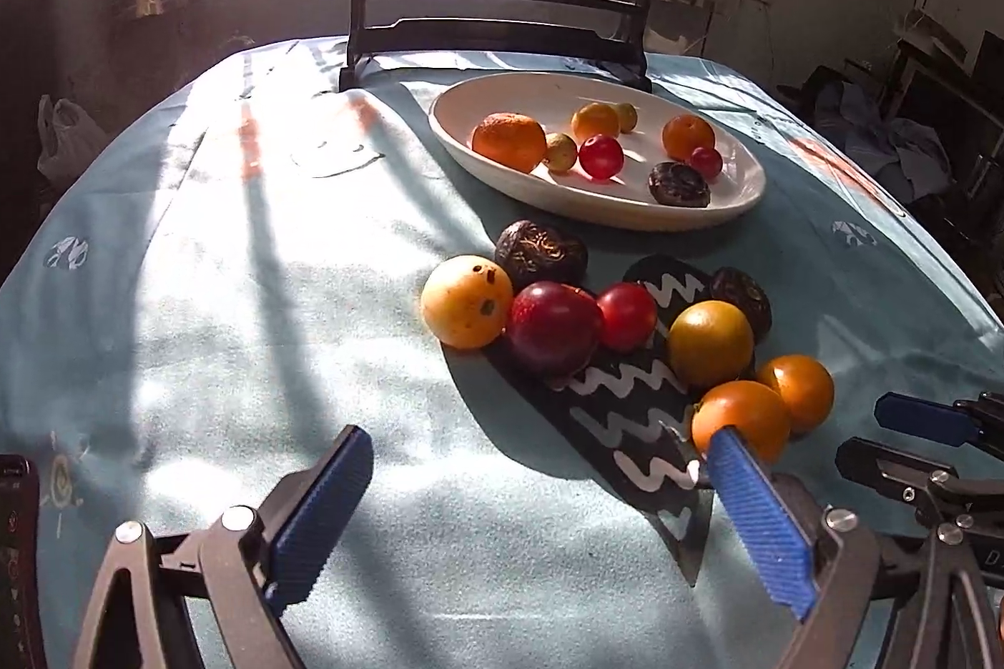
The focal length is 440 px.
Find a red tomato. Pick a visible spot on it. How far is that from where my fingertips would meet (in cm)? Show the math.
Where the fingertips would meet: at (537, 420), depth ≈ 13.1 cm
Red tomato: at (628, 308), depth ≈ 18.8 cm
Ahead = object depth - fingertip depth = 18.8 - 13.1 = 5.7 cm
Right of the fingertips ≈ 3.9 cm
Down from the fingertips ≈ -3.4 cm
Straight-line distance = sqrt(ahead^2 + right^2 + down^2) = sqrt(5.7^2 + 3.9^2 + (-3.4)^2) = 7.7 cm
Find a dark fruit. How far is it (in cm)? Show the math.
Pixel: (556, 321)
Opposite edges: (538, 375), (567, 285)
Span in the image = sqrt((567 - 538)^2 + (375 - 285)^2) = 95 px
True span ≈ 3.7 cm
Depth = focal length * true span / span in the image = 440 * 3.7 / 95 = 17.1 cm
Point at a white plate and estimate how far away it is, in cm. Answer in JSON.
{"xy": [544, 95], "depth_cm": 38.8}
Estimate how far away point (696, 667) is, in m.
0.102
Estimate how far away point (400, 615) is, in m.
0.107
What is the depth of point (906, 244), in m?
0.329
